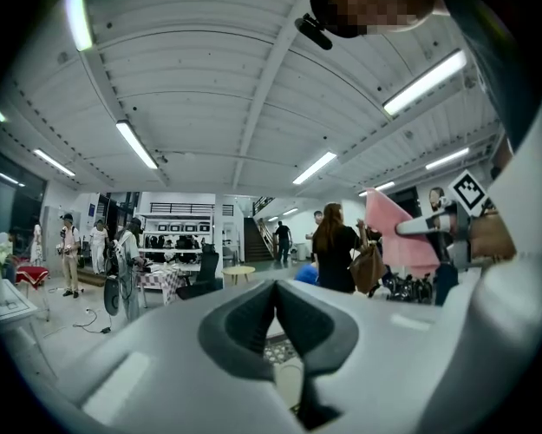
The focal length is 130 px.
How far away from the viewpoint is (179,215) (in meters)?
2.695

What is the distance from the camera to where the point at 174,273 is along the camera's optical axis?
5.373ft

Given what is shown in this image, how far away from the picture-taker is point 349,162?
107.94 inches

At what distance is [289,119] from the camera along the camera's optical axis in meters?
1.637

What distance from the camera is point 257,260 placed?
4.888 metres

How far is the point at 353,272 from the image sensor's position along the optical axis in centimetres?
90.1

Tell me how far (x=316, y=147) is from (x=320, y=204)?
8.788ft

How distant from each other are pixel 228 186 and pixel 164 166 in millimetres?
1749

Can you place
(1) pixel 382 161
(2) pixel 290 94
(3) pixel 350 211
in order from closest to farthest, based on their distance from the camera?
(2) pixel 290 94 < (1) pixel 382 161 < (3) pixel 350 211

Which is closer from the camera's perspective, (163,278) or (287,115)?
(163,278)

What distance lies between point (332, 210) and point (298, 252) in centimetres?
433.7

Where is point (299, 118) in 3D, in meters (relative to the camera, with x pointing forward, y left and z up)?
(1.619, -0.417, 1.442)

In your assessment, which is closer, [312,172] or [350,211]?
[312,172]

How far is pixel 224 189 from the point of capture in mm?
3569

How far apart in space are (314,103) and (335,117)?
43.3 centimetres

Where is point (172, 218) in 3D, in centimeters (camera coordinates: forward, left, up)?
(275.0, 240.7, -3.6)

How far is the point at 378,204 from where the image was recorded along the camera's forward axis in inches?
8.79

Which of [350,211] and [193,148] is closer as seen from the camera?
[193,148]

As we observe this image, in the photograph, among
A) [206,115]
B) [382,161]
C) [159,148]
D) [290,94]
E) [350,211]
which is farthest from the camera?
[350,211]

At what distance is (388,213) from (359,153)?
107.25 inches

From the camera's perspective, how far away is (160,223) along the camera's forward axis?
2.590 metres

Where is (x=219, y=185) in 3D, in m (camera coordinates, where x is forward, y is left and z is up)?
(3.543, 1.464, 0.906)

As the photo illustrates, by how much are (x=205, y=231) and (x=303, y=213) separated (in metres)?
3.705
